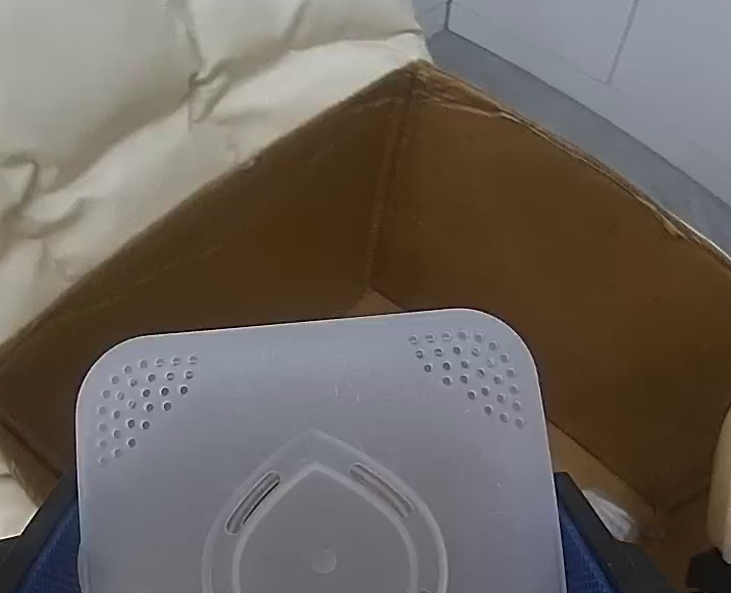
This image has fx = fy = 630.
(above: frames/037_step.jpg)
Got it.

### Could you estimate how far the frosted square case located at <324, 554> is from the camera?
9.2 centimetres

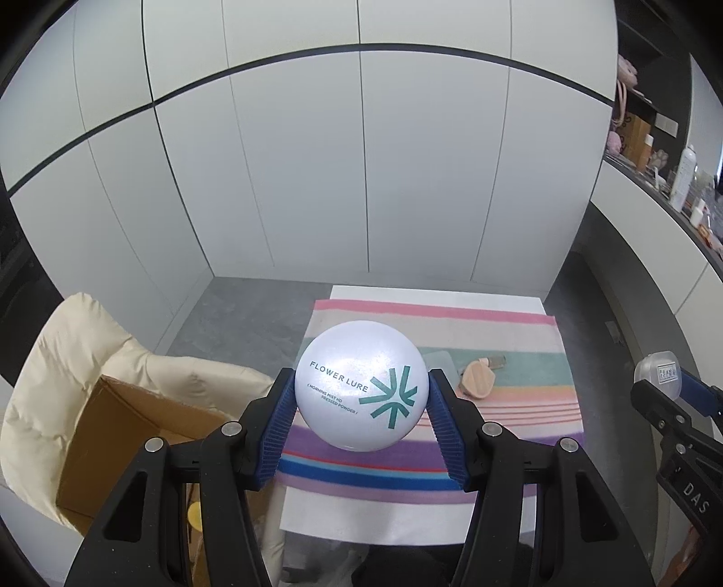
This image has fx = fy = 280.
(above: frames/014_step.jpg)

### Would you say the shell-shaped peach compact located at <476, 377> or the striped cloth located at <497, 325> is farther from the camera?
the striped cloth

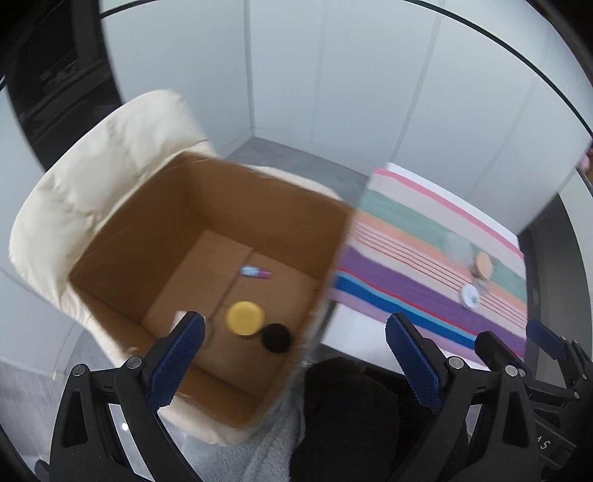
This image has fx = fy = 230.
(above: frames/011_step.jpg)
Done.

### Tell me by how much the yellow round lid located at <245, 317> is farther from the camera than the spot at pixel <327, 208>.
4.8 centimetres

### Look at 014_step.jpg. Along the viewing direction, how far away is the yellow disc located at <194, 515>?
29.3 centimetres

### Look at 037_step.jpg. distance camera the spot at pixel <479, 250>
38.1 centimetres

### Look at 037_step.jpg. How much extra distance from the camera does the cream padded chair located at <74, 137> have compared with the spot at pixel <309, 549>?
26.3 centimetres

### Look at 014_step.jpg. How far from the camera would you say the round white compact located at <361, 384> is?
10.7 centimetres

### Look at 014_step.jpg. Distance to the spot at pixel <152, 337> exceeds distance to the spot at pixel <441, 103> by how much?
32.2 centimetres

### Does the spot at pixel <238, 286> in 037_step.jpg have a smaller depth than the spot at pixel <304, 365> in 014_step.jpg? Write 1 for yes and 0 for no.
0

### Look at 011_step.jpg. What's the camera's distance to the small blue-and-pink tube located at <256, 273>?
43.5 centimetres

